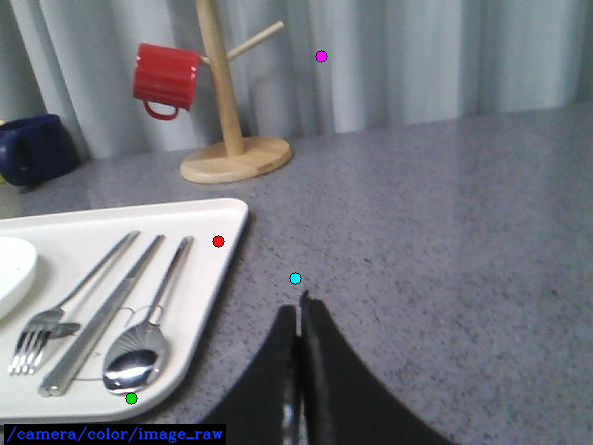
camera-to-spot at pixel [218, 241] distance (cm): 41.5
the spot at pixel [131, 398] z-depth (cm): 25.4
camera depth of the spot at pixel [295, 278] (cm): 34.8
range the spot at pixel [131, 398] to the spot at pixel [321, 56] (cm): 50.7
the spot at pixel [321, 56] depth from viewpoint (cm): 62.9
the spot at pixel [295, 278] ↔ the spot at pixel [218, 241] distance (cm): 10.0
